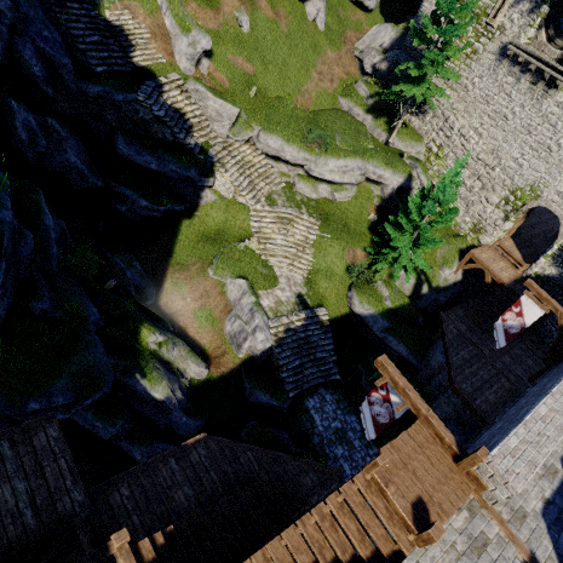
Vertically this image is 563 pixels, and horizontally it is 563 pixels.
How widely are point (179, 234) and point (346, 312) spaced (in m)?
10.8

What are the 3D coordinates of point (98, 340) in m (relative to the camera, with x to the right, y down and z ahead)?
(-6.73, 2.28, 14.73)

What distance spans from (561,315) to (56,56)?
80.1 feet

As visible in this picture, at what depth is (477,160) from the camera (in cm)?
2645

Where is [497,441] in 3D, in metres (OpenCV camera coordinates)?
(5.30, 3.93, 8.80)

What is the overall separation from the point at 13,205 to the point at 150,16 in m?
13.9

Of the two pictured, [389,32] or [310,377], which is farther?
[389,32]

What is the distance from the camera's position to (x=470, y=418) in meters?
19.3

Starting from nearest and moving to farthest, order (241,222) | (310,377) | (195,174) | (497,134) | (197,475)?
(197,475) < (310,377) < (195,174) < (241,222) < (497,134)

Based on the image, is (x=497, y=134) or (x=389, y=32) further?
(x=389, y=32)

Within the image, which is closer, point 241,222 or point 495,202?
point 241,222

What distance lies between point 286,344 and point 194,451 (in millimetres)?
8173

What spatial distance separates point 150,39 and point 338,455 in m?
24.0

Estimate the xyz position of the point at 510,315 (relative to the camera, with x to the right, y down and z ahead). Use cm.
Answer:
(1016, 153, 1641)

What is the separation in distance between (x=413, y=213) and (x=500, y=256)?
8.86 m

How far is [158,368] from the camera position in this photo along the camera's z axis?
16.2m

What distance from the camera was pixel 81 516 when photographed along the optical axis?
30.3 feet

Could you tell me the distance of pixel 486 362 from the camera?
21.1 m

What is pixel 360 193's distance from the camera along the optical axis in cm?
2627

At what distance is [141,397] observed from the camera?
52.2 feet

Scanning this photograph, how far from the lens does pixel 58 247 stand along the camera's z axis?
16060 mm

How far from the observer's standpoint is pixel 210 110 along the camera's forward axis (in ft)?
77.9

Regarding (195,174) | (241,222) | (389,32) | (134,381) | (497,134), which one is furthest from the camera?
(389,32)
